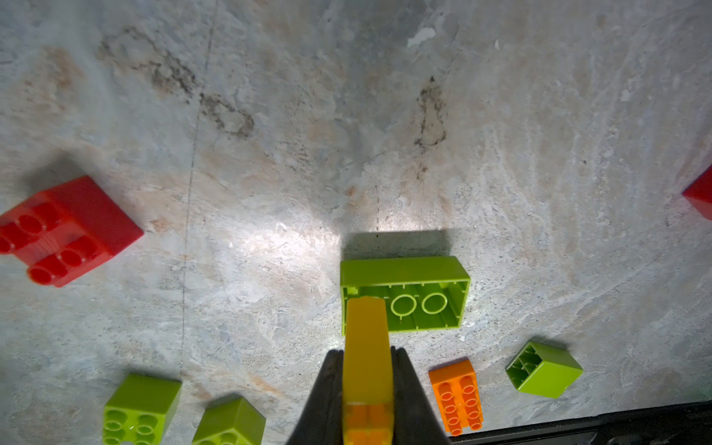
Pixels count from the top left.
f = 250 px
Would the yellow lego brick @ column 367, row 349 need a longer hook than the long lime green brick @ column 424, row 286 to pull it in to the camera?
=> No.
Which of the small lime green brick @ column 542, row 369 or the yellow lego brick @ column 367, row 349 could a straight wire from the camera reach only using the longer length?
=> The small lime green brick.
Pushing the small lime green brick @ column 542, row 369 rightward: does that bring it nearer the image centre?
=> No.
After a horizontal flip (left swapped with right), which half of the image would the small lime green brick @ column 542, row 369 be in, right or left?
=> Left.
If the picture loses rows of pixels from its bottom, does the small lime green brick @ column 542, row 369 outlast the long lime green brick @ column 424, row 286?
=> No.
